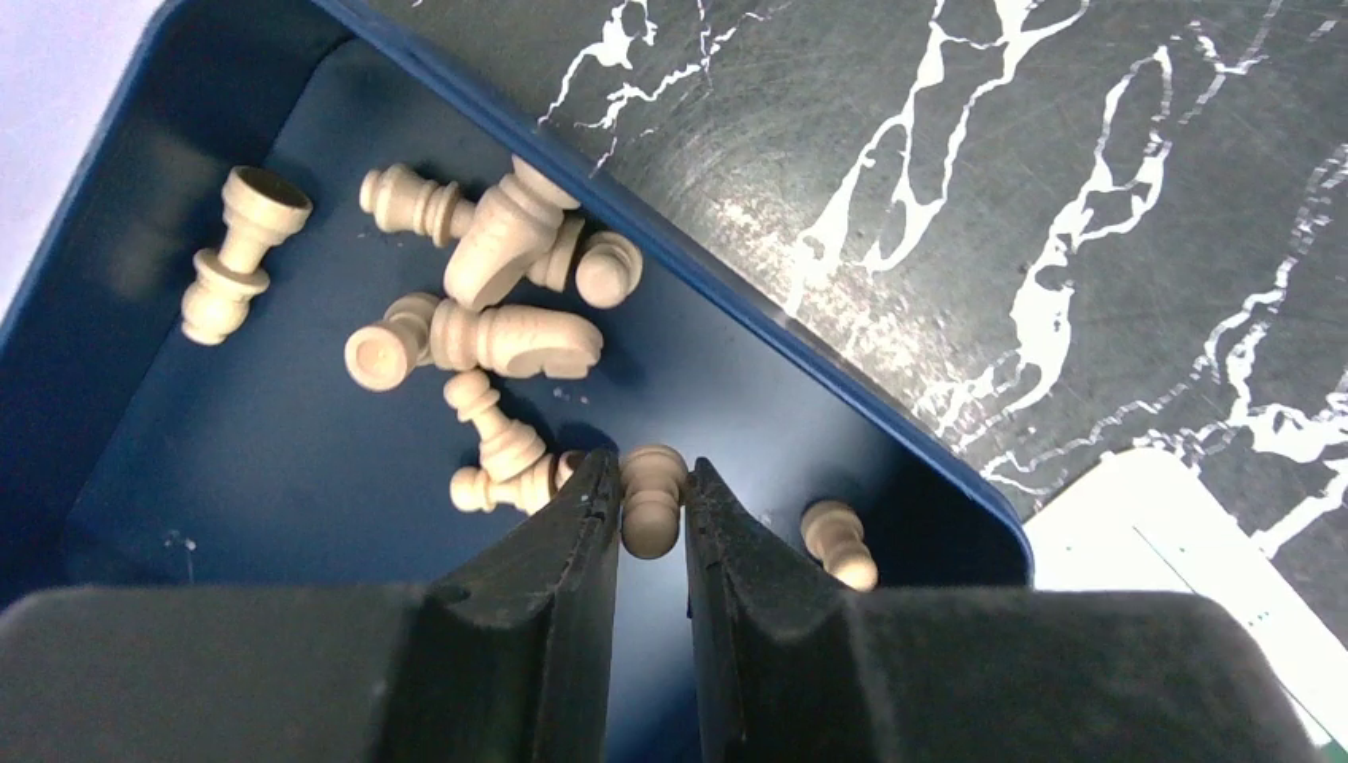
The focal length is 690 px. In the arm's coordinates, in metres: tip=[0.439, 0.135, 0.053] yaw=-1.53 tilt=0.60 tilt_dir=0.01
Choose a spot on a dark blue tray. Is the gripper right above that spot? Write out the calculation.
Dark blue tray: at (209, 464)
Going straight down, the gripper lands at: (650, 469)
Offset right in the image ≈ -0.118 m
Offset up in the image ≈ -0.012 m
Image right, in the arm's axes = (cos(yaw), sin(yaw)) = (cos(-1.53), sin(-1.53)) = (0.041, -0.999)
Image up, in the arm's axes = (-sin(yaw), cos(yaw)) = (0.999, 0.041)
Move = offset right × image right + offset up × image up = -0.118 × (0.041, -0.999) + (-0.012) × (0.999, 0.041) = (-0.017, 0.117) m
Target = tip + move = (0.439, 0.135) + (-0.017, 0.117) = (0.422, 0.252) m
Distance to move = √((-0.017)² + 0.117²) = 0.118 m
Lined up (within 0.02 m)? 0.118 ≥ 0.02, so no
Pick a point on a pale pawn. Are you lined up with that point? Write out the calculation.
Pale pawn: at (512, 449)
Going straight down, the gripper lands at: (650, 469)
Offset right in the image ≈ -0.034 m
Offset up in the image ≈ -0.003 m
Image right, in the arm's axes = (cos(yaw), sin(yaw)) = (cos(-1.53), sin(-1.53)) = (0.041, -0.999)
Image up, in the arm's axes = (-sin(yaw), cos(yaw)) = (0.999, 0.041)
Move = offset right × image right + offset up × image up = -0.034 × (0.041, -0.999) + (-0.003) × (0.999, 0.041) = (-0.004, 0.034) m
Target = tip + move = (0.439, 0.135) + (-0.004, 0.034) = (0.435, 0.169) m
Distance to move = √((-0.004)² + 0.034²) = 0.034 m
Lined up (within 0.02 m)? 0.034 ≥ 0.02, so no
